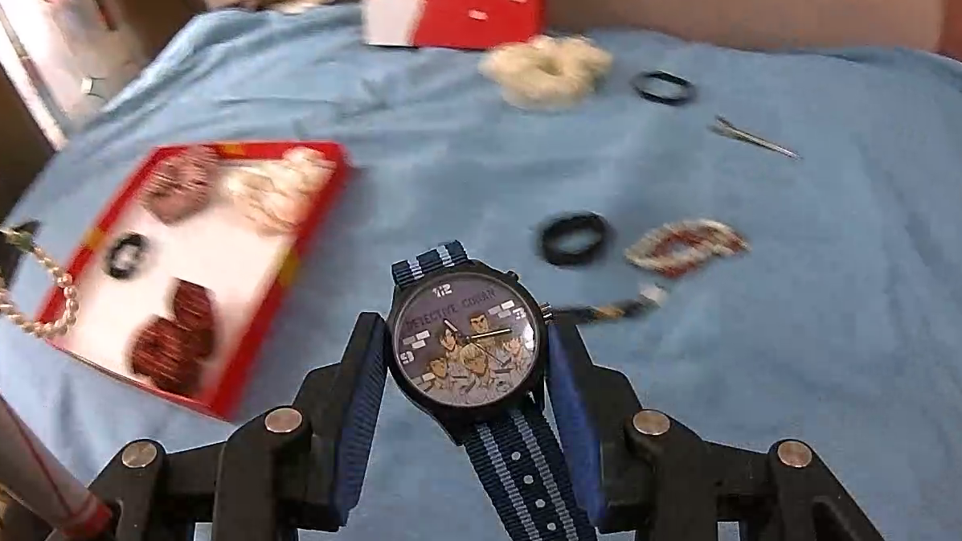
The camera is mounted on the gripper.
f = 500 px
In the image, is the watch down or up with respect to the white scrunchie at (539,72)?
Down.
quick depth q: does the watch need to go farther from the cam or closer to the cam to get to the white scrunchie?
Farther.
